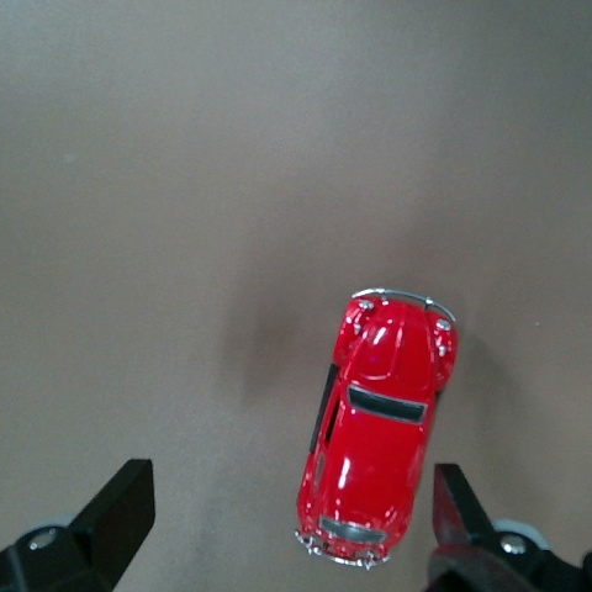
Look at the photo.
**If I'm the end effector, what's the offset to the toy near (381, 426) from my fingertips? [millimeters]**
right 29, up 17, back 2

